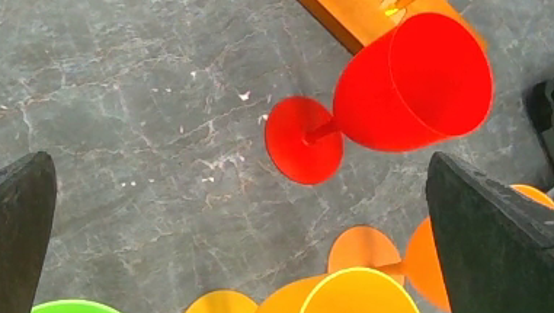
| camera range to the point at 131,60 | 0.465 m |
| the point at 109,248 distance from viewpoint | 0.429 m |
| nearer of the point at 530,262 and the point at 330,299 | the point at 530,262 |
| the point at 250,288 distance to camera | 0.473 m |
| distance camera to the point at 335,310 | 0.369 m |
